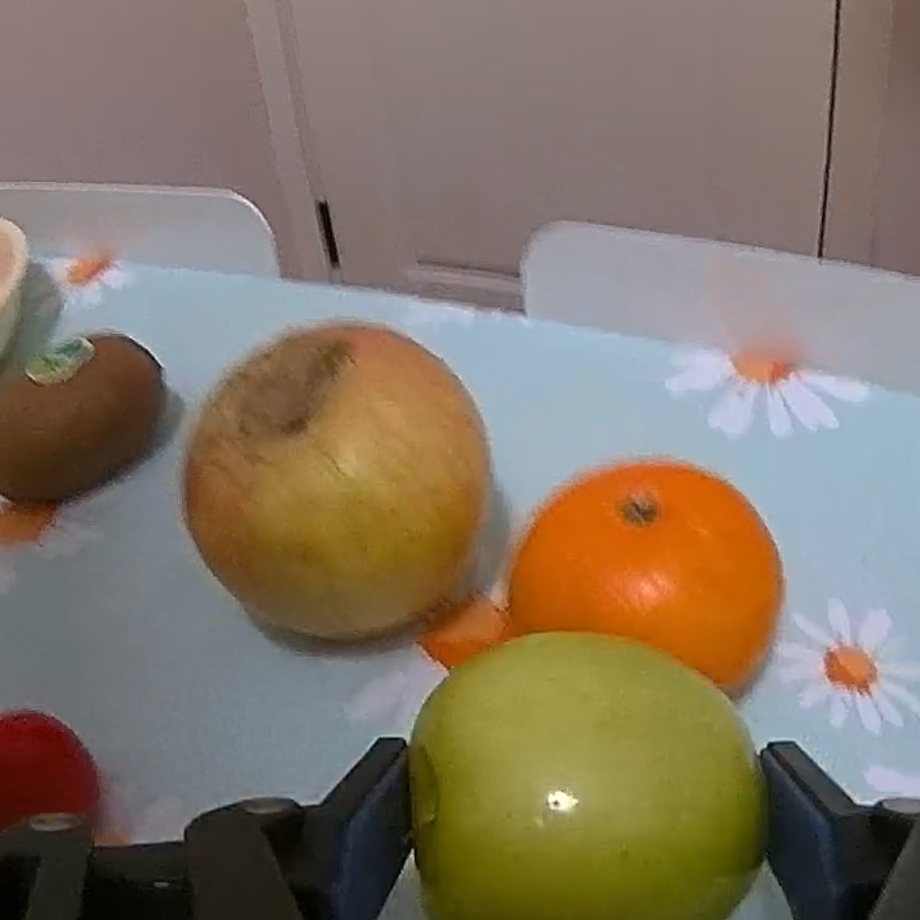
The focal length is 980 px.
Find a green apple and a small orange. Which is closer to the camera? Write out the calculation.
Green apple: at (584, 784), depth ≈ 11.4 cm
Small orange: at (649, 554), depth ≈ 19.0 cm
Depths: 11.4 < 19.0
Answer: green apple
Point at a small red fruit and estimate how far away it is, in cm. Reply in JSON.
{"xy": [25, 766], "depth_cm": 17.2}
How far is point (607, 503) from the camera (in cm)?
19.8
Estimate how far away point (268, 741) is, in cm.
21.0
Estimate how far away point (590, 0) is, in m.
1.063
